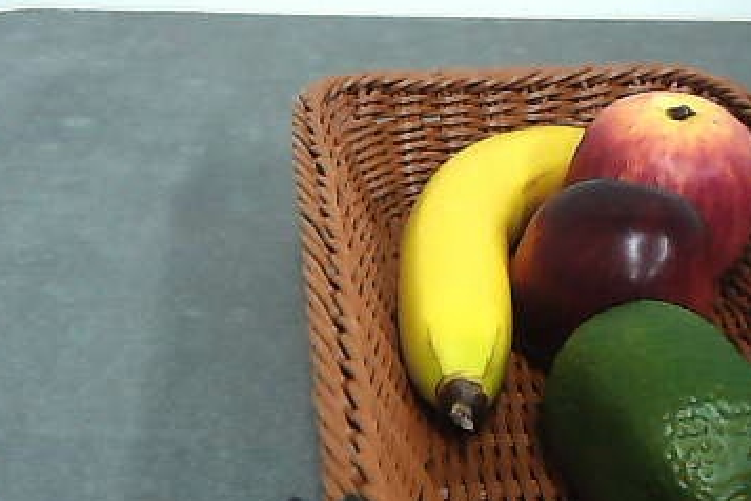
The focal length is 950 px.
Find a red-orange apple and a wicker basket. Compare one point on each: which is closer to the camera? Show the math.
Red-orange apple: pixel (672, 154), depth ≈ 33.6 cm
Wicker basket: pixel (352, 297), depth ≈ 28.0 cm
Compare the depths: 28.0 < 33.6
Closer to the camera: wicker basket
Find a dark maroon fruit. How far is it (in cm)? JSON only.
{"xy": [615, 255], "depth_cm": 30.0}
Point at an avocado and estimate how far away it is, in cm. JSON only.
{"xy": [678, 432], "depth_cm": 23.8}
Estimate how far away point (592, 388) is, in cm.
26.5
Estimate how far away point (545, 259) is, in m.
0.314
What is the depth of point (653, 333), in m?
0.261
